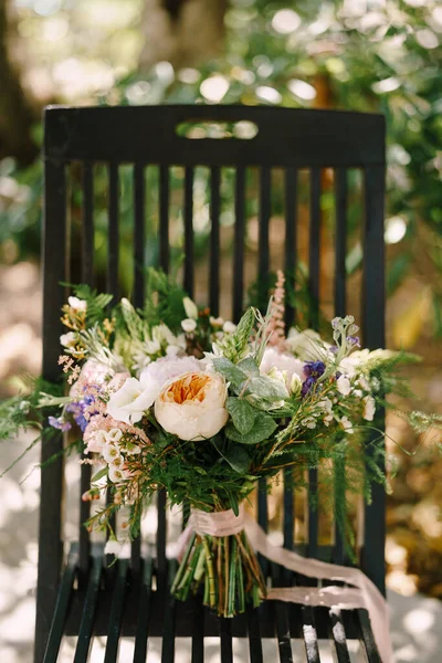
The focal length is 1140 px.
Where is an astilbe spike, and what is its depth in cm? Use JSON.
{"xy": [277, 314], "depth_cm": 128.3}
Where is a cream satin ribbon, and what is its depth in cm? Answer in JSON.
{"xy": [301, 567], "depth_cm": 132.2}
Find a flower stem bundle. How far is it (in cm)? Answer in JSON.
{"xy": [220, 574], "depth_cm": 125.3}
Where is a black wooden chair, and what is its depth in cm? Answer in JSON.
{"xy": [162, 146], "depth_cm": 135.6}
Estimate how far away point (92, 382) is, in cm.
115.9
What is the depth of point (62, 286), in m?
1.350
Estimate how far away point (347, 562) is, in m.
1.355
